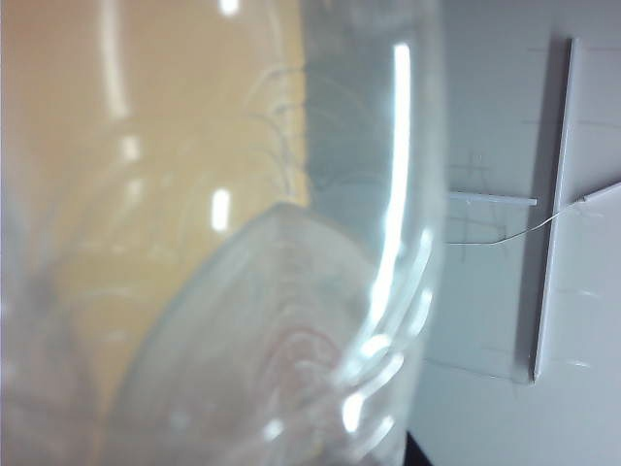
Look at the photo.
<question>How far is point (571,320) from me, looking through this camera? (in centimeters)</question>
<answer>155.2 centimeters</answer>
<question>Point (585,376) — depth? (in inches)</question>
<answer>60.4 inches</answer>
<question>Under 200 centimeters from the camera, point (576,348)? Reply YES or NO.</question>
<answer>YES</answer>
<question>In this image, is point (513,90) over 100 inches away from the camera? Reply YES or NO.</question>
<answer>NO</answer>
